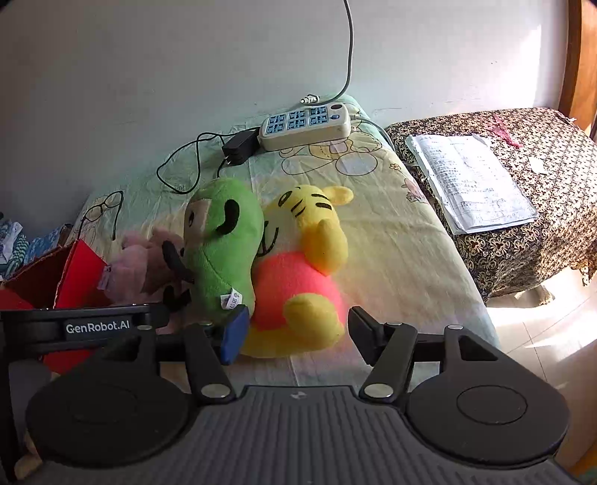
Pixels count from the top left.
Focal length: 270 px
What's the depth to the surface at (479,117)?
Depth: 638 mm.

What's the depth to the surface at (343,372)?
Depth: 235 mm.

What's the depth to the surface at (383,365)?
Depth: 67 mm.

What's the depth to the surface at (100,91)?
Depth: 461 mm.

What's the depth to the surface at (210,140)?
Depth: 599 mm.

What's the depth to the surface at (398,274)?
Depth: 285 mm.

